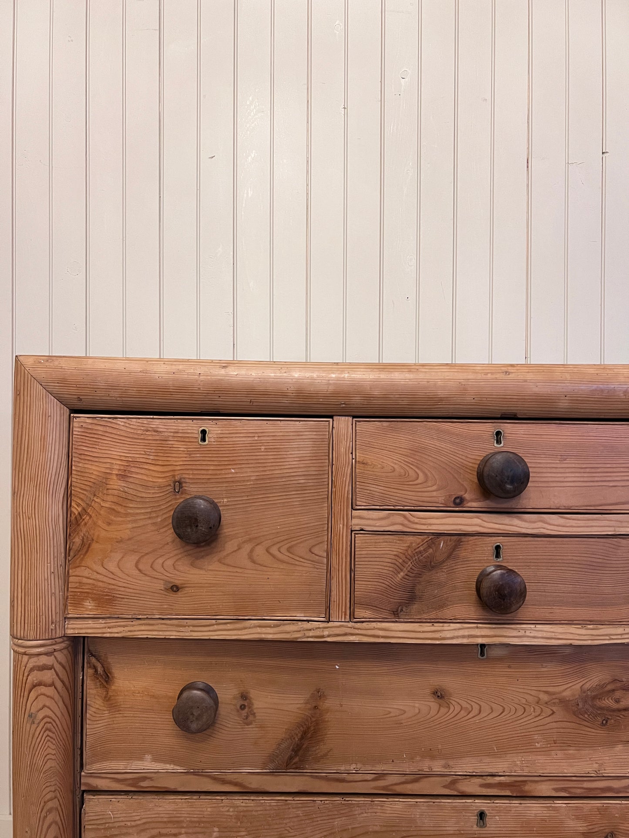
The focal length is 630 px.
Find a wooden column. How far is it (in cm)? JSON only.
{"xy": [341, 520], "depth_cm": 69.8}
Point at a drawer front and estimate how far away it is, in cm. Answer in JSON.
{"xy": [244, 537], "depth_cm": 69.5}
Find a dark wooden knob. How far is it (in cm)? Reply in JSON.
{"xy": [503, 473], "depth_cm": 66.5}
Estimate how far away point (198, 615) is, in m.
0.689
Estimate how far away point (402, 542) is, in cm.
69.9
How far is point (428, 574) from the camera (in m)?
0.698
